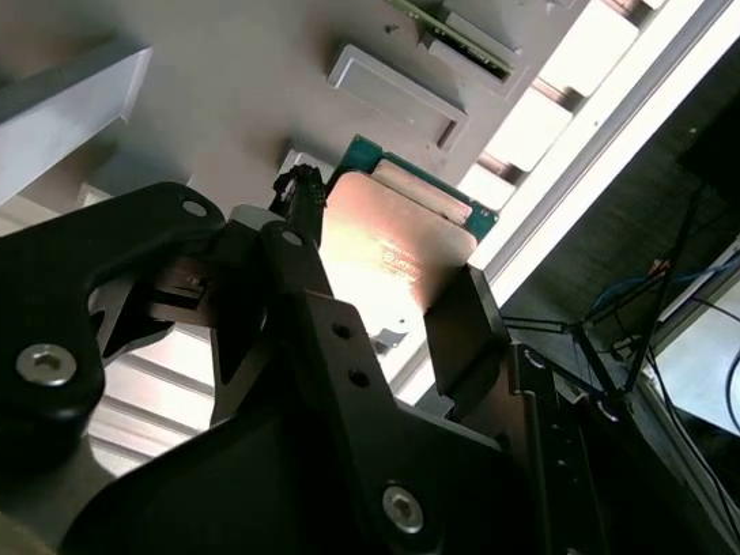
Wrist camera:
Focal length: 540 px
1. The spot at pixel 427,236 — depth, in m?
I'd say 0.147 m.
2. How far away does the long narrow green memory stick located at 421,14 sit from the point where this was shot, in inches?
The camera is 7.7 in from the long narrow green memory stick located at 421,14.
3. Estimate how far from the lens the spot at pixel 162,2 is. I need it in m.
Looks like 0.203 m.
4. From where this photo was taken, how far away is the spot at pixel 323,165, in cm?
Somewhere near 23.0 cm.
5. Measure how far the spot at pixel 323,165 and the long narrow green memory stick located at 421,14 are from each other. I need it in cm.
I'd say 7.1 cm.
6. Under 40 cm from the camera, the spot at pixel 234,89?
Yep.
